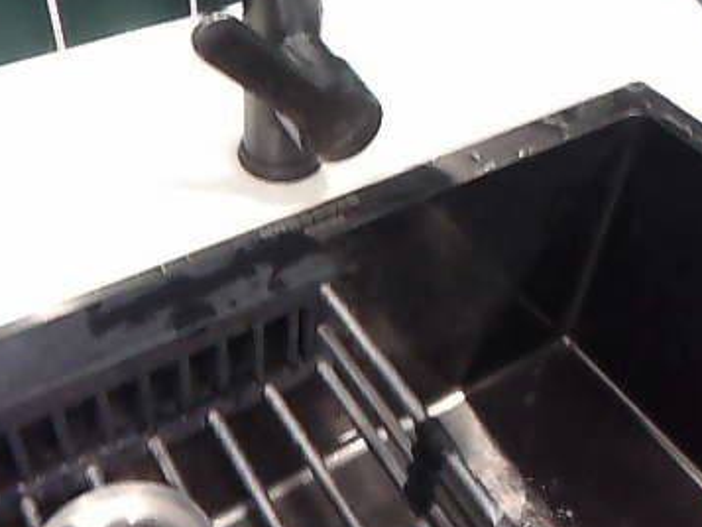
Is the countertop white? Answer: Yes, it's white.
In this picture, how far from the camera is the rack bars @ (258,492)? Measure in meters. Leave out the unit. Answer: 0.432
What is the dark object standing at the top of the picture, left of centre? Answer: A faucet.
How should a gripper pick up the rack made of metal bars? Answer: Grip it firmly by its bars and lift it straight up, keeping it from scraping the sides.
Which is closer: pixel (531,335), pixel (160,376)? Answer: pixel (160,376)
